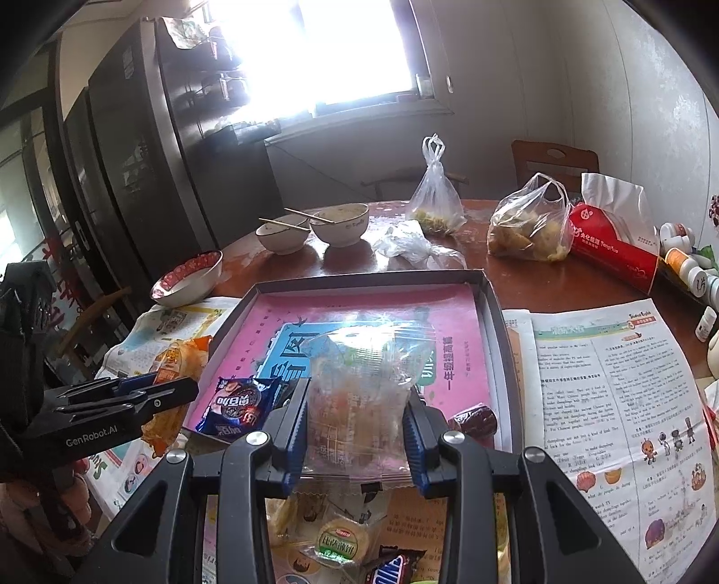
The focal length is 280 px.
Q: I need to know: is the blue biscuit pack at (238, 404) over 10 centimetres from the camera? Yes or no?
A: yes
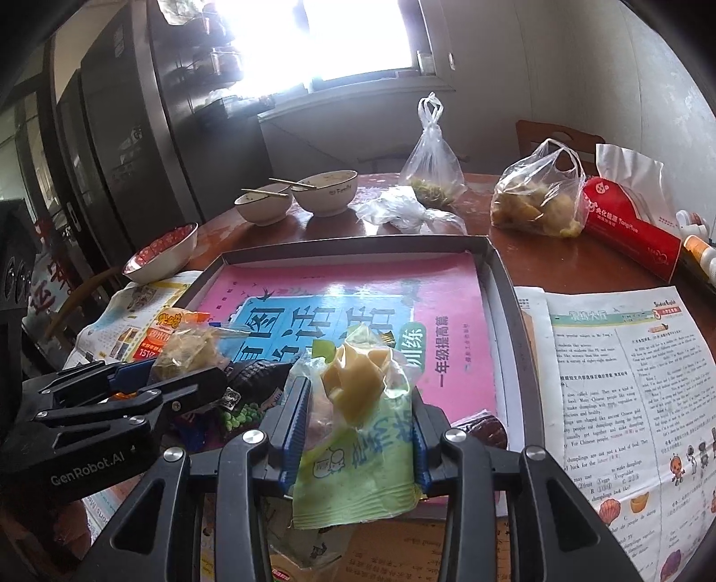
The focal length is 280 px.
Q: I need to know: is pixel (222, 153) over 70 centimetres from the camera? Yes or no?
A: yes
